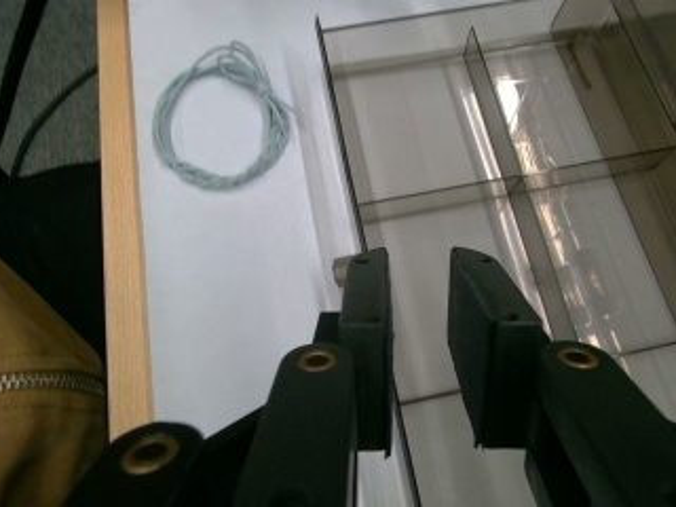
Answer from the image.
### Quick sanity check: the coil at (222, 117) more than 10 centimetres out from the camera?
Yes.

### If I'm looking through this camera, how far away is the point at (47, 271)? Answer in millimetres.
281

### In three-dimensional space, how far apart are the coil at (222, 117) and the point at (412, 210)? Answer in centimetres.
9.2

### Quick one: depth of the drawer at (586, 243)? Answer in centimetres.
18.1

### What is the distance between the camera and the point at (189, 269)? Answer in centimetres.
18.4

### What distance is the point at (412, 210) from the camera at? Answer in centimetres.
18.9

